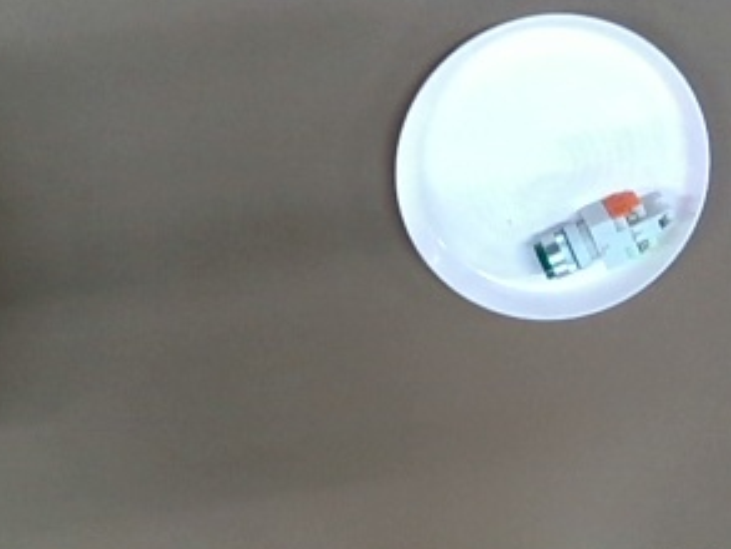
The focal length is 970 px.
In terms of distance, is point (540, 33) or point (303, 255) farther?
point (303, 255)

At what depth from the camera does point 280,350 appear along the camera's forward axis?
2.036 ft

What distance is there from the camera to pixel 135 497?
2.178 feet

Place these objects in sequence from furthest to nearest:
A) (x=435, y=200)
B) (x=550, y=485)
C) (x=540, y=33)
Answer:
(x=550, y=485), (x=435, y=200), (x=540, y=33)

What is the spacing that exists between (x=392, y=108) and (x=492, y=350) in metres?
0.17

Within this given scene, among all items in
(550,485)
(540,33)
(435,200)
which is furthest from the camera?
(550,485)

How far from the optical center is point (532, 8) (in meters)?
0.54

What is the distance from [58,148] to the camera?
581mm

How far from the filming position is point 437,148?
565 millimetres

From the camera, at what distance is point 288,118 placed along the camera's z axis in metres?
0.57

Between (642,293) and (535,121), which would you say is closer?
(535,121)

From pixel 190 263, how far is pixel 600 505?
1.035 feet

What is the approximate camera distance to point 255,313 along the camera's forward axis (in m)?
0.61

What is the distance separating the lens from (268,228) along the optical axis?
592 millimetres

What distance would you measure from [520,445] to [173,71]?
1.057ft

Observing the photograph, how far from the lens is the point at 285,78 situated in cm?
56.0

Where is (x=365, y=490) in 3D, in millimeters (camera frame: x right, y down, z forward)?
(1, 143, 655)

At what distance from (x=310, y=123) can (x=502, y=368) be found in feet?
0.65

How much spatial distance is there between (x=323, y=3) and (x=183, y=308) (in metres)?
0.21

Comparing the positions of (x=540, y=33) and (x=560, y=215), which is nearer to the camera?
(x=540, y=33)

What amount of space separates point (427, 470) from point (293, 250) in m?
0.17

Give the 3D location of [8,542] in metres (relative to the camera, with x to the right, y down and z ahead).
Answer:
(-0.238, 0.180, 0.681)

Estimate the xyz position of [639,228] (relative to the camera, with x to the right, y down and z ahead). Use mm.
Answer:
(159, -27, 548)
